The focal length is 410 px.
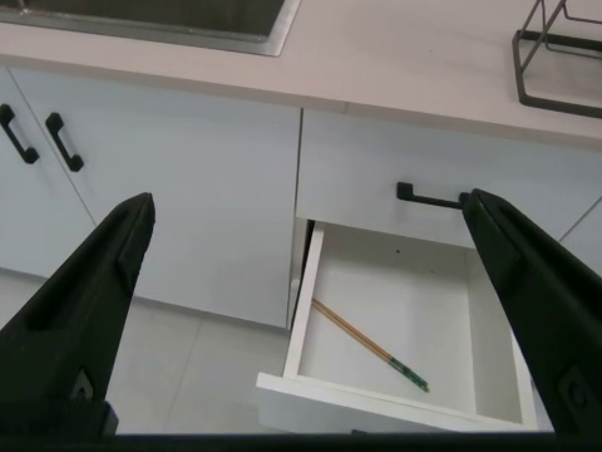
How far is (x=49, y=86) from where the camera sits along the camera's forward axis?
497mm

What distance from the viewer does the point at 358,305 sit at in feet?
2.30

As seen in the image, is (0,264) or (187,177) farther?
(0,264)

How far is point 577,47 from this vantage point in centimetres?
49.5

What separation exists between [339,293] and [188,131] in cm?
37.3

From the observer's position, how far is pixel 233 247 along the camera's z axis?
696mm

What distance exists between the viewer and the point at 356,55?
1.555 feet

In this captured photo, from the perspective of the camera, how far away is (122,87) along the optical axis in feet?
1.57

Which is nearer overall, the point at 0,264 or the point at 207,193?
the point at 207,193

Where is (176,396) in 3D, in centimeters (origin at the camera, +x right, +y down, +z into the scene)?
(-27.6, 37.5, 88.3)

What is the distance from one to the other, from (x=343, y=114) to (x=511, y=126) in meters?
0.17

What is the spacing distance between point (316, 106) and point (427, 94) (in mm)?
117

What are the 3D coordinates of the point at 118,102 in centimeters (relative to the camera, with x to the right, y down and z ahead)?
(-22.6, -15.3, 49.6)

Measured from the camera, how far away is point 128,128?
0.53 metres

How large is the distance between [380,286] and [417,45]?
0.40 meters

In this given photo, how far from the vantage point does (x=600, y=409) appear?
0.253 ft

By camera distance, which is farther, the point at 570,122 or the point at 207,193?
the point at 207,193

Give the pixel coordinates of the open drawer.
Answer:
(302,313)
